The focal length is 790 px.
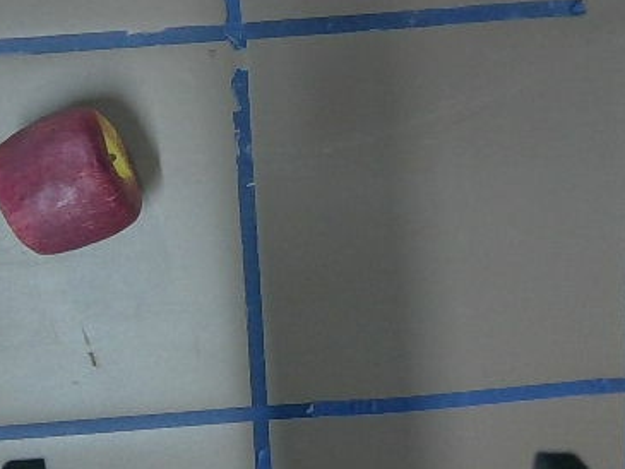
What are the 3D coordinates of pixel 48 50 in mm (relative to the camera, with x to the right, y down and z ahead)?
(-153, -107, 444)

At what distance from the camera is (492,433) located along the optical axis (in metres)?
0.531

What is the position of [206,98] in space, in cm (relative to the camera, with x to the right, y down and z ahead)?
(-6.2, -8.0, 46.1)

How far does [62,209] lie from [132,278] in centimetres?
9.4

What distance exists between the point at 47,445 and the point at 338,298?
206 millimetres

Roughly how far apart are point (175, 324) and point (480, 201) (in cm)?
20.1

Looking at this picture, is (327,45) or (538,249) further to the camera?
(538,249)

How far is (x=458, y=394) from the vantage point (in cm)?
52.3

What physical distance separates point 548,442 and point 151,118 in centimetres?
32.6

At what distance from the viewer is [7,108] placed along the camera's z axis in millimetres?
448

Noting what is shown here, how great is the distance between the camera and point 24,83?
44.6cm

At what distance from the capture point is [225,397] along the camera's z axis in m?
0.504

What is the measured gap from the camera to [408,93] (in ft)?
1.561

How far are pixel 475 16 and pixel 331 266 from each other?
0.171 meters

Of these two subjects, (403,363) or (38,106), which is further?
(403,363)

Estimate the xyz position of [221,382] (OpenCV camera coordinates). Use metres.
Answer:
(-0.057, 0.093, 0.501)

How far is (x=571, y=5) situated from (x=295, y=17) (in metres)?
0.161

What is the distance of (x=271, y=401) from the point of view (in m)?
0.508

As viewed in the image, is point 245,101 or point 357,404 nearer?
point 245,101

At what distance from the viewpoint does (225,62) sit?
0.458 metres

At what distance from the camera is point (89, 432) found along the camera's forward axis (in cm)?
49.8
